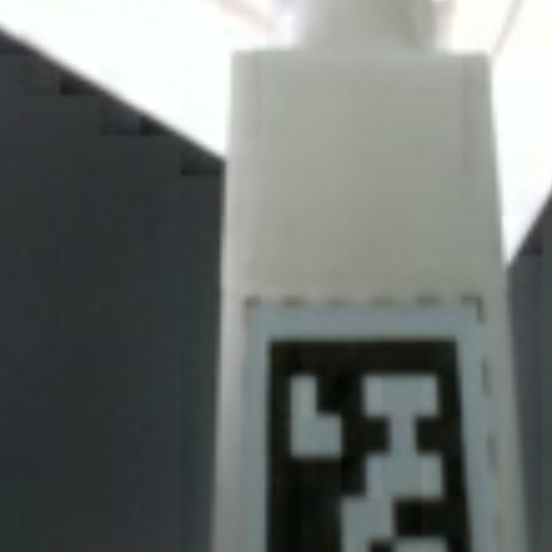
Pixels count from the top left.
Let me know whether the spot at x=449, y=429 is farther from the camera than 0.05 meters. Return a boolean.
true
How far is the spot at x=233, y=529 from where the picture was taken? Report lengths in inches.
about 3 inches
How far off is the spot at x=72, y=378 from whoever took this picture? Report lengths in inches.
about 10 inches
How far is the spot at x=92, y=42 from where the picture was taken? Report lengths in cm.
about 16 centimeters
